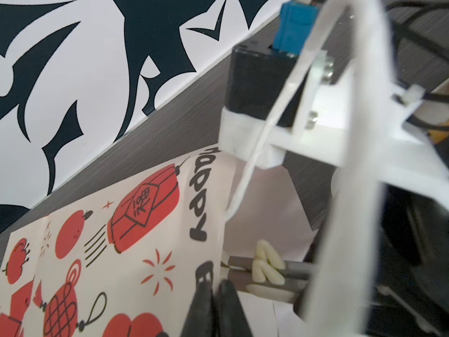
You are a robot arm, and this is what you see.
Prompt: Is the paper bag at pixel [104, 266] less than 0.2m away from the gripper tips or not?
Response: yes

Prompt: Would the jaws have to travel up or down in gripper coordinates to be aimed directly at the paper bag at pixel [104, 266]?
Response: down

